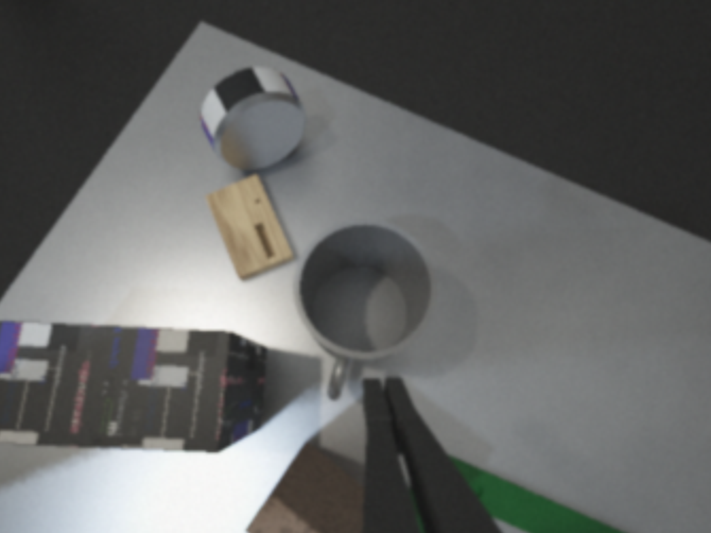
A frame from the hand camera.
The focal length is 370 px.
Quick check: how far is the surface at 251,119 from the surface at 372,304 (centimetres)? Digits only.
18
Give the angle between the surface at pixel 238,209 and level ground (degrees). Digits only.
0
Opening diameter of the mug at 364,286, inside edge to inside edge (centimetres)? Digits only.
8
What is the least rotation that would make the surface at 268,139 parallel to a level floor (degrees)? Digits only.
90
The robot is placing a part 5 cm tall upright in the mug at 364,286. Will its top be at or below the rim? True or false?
true
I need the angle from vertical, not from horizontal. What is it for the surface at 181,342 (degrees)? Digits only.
90
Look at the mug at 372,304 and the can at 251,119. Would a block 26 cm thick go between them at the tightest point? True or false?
false
